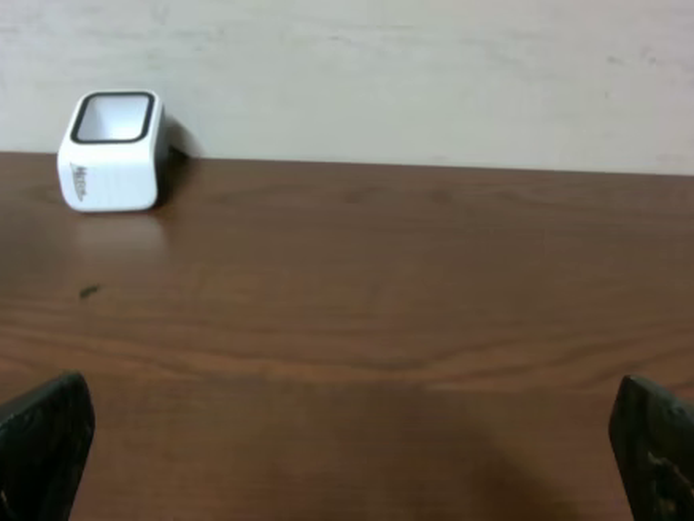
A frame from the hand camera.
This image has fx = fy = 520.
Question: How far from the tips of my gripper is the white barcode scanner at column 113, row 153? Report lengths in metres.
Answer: 0.446m.

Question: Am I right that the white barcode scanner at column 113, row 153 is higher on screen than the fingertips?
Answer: Yes.

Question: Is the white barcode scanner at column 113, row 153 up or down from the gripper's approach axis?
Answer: Down.

